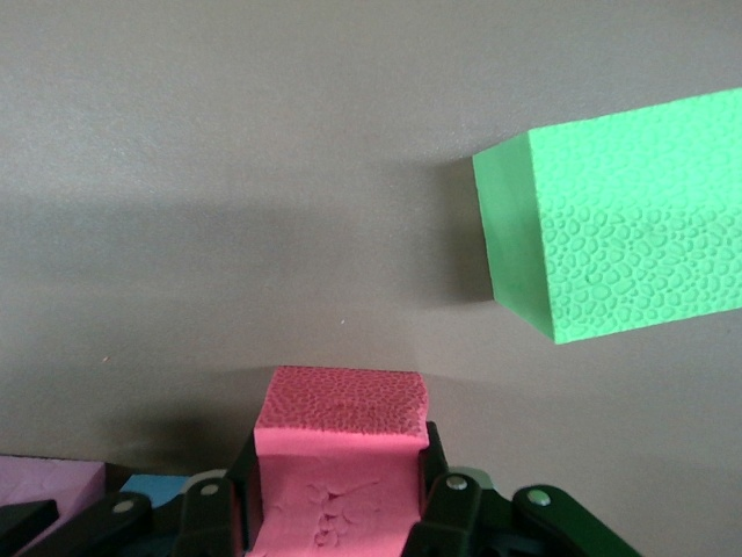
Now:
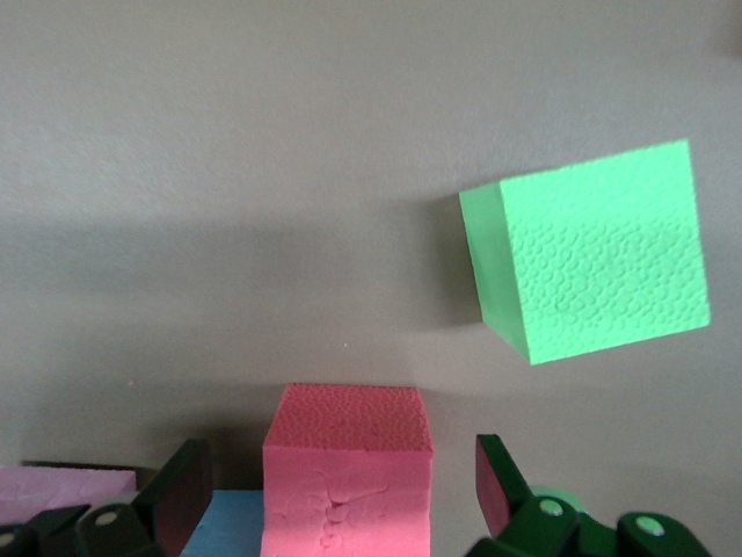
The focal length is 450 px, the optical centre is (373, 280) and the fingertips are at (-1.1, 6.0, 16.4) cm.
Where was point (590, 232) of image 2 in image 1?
[629, 193]
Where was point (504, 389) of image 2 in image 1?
[515, 373]
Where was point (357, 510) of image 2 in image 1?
[353, 502]
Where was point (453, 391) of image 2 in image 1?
[459, 375]
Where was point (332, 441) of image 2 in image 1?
[329, 424]
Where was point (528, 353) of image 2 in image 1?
[552, 331]
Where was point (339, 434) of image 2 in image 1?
[336, 417]
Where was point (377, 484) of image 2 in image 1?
[373, 474]
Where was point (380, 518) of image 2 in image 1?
[376, 512]
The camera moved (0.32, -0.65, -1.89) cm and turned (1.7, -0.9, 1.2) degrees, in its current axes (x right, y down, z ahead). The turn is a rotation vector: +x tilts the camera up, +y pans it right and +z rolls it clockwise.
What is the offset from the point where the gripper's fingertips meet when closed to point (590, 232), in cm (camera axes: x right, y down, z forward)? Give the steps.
Match in image 1: (629, 193)
Lens distortion: small
With the camera's turn undone = (629, 193) rotated by (-1.7, 0.9, -1.2) degrees = (635, 201)
Shift in x = 635 − 590 = 45 px
Pixels from centre = 635 − 373 = 262 px
Depth = (focal length × move right − pixels from centre × move ahead) / shift = (450 × 0.32 − 262 × (-1.89)) / 45 = (144 − (-495.18)) / 45 = 639.18 / 45 = 14.2 cm
Right of the camera = (x − centre x) × depth / focal length = (590 − 373) × 14.2 / 450 = 6.8 cm
Down from the camera = (y − centre y) × depth / focal length = (232 − 280) × 14.2 / 450 = -1.5 cm
Offset = (right, down, depth) − fingertips = (6.8, -1.5, 14.2) − (-1.1, 6.0, 16.4) = (7.9, -7.5, -2.2) cm
Would the fingertips close on that exact spot? no
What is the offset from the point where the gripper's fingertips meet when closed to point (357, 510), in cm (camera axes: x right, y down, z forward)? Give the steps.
Match in image 1: (353, 502)
Lens distortion: small
With the camera's turn undone = (353, 502) rotated by (-1.7, 0.9, -1.2) degrees = (365, 519)
Shift in y = 519 − 510 = 9 px, too small to triangulate
Depth ≈ 14.8 cm
Right of the camera = (x − centre x) × depth / focal length = (357 − 373) × 14.8 / 450 = -0.5 cm
Down from the camera = (y − centre y) × depth / focal length = (510 − 280) × 14.8 / 450 = 7.6 cm
Offset = (right, down, depth) − fingertips = (-0.5, 7.6, 14.8) − (-1.1, 6.0, 16.4) = (0.6, 1.6, -1.6) cm
Would the fingertips close on that exact spot? maybe
